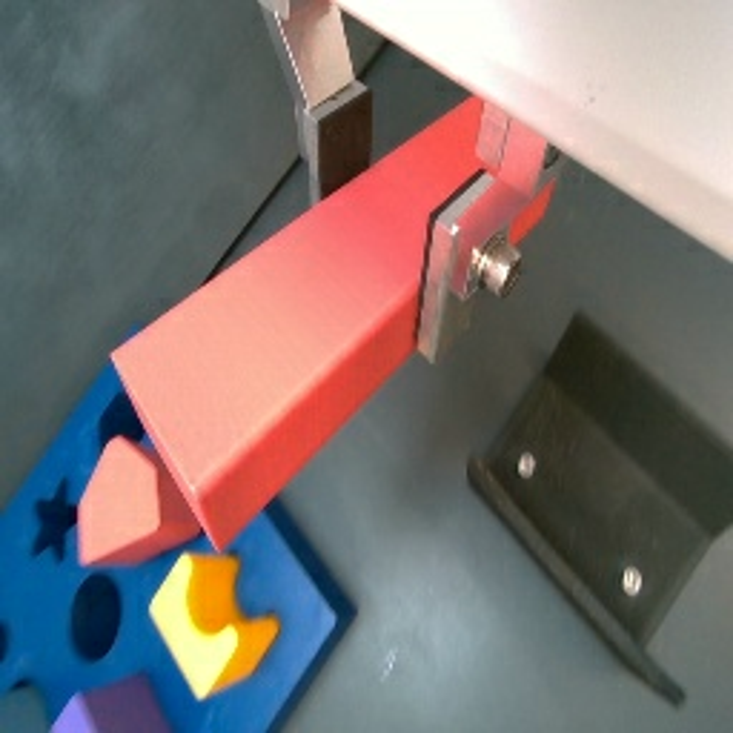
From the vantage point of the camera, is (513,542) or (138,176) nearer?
(513,542)

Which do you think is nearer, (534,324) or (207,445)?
(207,445)

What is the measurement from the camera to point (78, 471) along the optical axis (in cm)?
33.0

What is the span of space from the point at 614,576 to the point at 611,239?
175 mm

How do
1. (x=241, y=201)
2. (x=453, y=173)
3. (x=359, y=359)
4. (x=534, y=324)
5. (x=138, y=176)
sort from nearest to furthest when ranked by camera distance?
(x=359, y=359)
(x=453, y=173)
(x=534, y=324)
(x=138, y=176)
(x=241, y=201)

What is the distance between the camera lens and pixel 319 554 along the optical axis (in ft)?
1.057

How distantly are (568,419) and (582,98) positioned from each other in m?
0.259

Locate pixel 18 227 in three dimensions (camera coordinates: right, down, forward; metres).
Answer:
(-0.257, -0.081, 0.336)

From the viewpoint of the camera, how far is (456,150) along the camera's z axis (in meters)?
0.159

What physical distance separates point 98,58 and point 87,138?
0.146 ft

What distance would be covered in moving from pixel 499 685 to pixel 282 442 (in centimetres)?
23.9

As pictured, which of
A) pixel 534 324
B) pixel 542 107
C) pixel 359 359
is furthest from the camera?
pixel 534 324

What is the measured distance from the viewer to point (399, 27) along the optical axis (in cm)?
8.4

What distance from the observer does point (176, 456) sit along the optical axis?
0.317 ft

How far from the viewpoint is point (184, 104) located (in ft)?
1.171

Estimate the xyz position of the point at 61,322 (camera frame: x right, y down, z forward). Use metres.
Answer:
(-0.240, -0.029, 0.360)

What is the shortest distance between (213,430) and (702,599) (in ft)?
0.976

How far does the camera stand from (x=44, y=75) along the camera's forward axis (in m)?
0.322

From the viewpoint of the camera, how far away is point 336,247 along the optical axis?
0.132m

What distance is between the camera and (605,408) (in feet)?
0.922

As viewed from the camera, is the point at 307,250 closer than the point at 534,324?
Yes

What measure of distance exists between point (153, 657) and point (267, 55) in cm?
34.9

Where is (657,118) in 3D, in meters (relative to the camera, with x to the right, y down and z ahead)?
(0.040, -0.025, 0.059)
